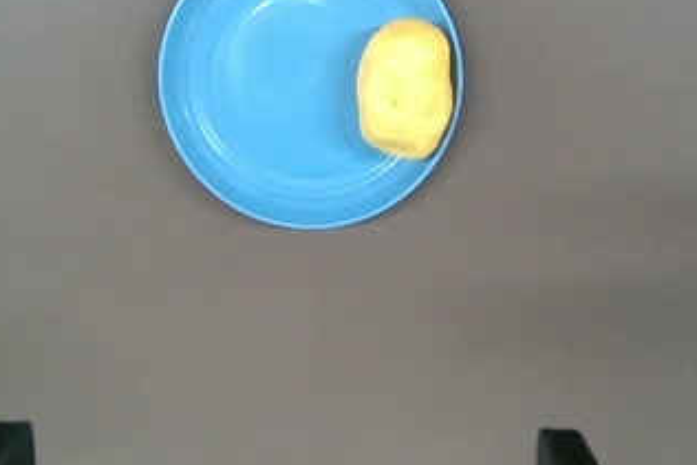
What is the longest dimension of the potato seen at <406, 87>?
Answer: It measures roughly 9.0 cm.
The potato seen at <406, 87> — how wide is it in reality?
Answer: 6.1 cm wide.
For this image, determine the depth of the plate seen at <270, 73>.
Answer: Depth: 57.9 cm.
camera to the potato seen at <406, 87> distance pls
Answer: Maybe 53.2 cm.
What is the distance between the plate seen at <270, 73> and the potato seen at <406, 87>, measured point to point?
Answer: About 10.2 cm.
